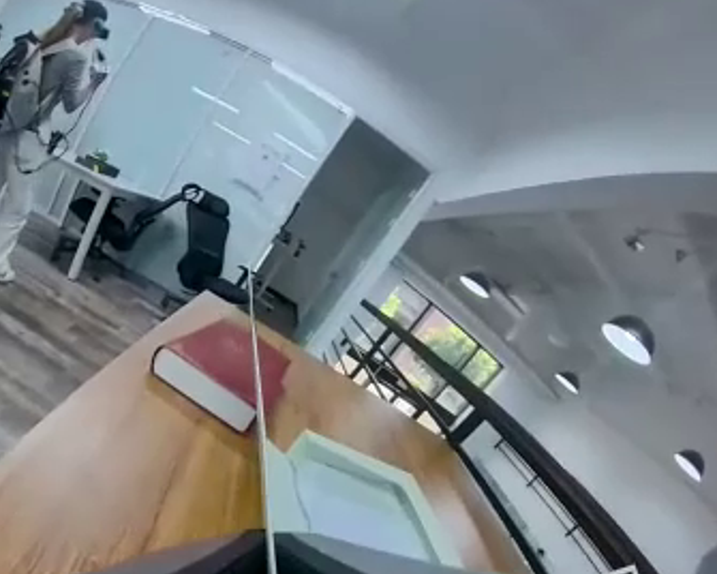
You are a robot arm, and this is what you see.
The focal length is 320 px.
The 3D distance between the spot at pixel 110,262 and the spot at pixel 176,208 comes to 0.80 m.
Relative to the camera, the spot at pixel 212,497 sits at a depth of 0.25 m.
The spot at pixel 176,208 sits 2.74 m from the camera.
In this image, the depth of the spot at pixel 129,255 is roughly 2.64 m.
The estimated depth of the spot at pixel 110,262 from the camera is 2.45 m.
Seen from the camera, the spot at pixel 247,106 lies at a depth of 2.75 m.
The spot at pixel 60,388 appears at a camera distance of 0.89 m.
